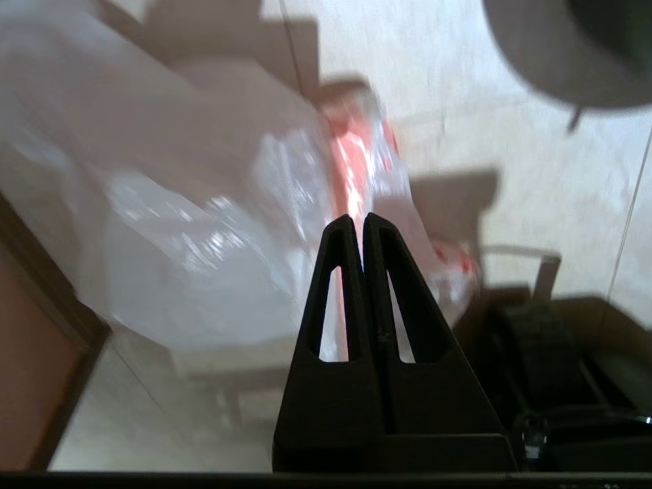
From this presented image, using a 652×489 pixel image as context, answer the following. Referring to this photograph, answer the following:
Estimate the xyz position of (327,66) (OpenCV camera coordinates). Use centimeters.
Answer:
(0.0, -15.6, 38.9)

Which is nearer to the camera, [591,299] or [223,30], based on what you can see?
[223,30]

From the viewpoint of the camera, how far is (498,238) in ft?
1.68

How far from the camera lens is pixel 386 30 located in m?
0.38

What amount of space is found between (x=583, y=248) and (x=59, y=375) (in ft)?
2.00

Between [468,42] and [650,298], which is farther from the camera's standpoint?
[650,298]

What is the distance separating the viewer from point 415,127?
42.8cm

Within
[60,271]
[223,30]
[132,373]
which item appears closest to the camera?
[223,30]

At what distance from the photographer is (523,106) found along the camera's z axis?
42.3 centimetres

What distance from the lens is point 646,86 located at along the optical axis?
0.42m

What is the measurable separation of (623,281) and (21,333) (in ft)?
2.25

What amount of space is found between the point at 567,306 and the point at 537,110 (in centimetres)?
27.8

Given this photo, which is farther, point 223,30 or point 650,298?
point 650,298

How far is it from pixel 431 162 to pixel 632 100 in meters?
0.20

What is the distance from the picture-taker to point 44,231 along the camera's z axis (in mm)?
431

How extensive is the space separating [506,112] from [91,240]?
0.41 m

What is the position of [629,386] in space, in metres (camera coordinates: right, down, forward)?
(0.275, 0.130, 0.403)

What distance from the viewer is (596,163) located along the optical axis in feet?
1.52

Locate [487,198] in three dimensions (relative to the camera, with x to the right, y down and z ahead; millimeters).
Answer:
(173, -49, 480)

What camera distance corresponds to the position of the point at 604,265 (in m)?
0.55

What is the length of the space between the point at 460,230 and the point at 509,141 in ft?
0.36

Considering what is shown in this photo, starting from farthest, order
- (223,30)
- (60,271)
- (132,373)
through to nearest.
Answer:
1. (132,373)
2. (60,271)
3. (223,30)

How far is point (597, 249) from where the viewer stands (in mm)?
533
